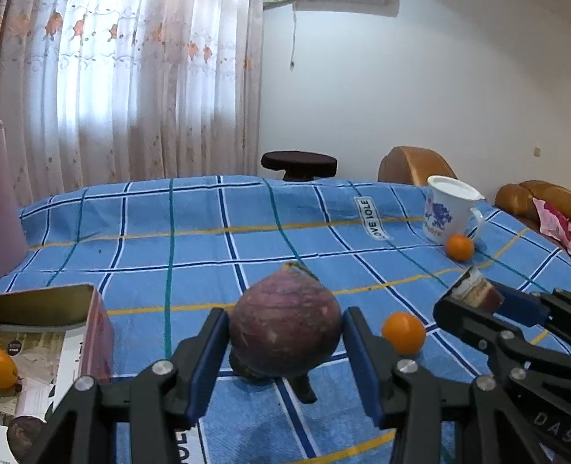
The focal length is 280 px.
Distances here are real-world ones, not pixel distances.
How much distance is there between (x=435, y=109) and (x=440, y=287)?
2480mm

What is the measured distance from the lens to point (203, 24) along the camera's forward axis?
4.529 ft

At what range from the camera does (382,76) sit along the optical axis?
2115 mm

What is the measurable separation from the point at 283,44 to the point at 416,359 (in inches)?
107.52

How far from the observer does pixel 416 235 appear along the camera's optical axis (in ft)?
1.443

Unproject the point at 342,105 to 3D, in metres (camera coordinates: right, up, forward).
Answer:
(0.522, 1.159, 2.317)

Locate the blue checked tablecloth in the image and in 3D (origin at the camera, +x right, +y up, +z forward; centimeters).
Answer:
[202,233], at (-11.7, -0.1, 38.0)

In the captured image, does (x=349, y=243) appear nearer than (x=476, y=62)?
Yes

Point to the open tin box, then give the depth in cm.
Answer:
(86,296), 18.9 cm

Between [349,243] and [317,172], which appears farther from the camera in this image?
[317,172]

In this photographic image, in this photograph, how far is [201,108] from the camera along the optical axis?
1665 mm

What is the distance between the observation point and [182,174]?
1.601 metres

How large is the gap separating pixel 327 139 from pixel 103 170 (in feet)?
6.401

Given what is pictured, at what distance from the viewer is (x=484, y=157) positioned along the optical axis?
7.016ft

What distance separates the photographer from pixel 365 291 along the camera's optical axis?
0.938 feet

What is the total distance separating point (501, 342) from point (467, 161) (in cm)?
278.9

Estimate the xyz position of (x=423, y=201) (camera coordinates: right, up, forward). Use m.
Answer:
(0.273, 0.063, 0.499)

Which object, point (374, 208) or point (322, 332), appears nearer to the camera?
point (322, 332)

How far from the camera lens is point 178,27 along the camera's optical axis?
3.797 ft

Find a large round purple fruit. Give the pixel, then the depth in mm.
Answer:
(285, 327), 99 mm
